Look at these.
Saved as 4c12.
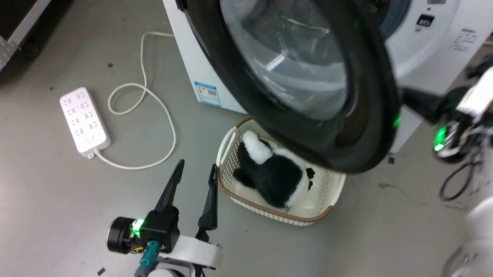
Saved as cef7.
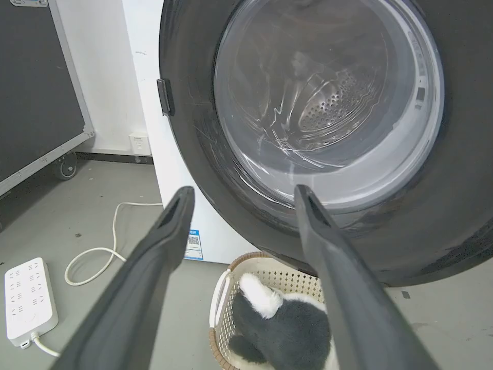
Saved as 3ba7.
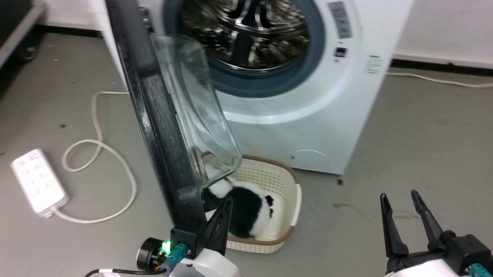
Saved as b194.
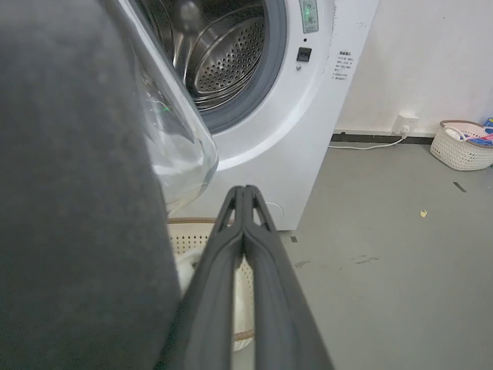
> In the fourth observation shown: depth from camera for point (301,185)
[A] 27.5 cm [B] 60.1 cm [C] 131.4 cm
[B] 60.1 cm
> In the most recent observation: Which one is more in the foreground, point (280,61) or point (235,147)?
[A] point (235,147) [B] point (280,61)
[B] point (280,61)
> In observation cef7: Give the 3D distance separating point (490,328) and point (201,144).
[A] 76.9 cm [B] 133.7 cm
[A] 76.9 cm
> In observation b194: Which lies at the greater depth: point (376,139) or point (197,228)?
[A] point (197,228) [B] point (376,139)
[B] point (376,139)
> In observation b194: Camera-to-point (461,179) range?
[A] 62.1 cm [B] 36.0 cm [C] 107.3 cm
[C] 107.3 cm
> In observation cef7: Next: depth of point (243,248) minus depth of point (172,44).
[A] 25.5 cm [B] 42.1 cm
[A] 25.5 cm
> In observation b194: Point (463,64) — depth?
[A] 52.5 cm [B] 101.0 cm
[B] 101.0 cm
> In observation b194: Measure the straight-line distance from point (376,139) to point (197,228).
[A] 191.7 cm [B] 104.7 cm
[B] 104.7 cm
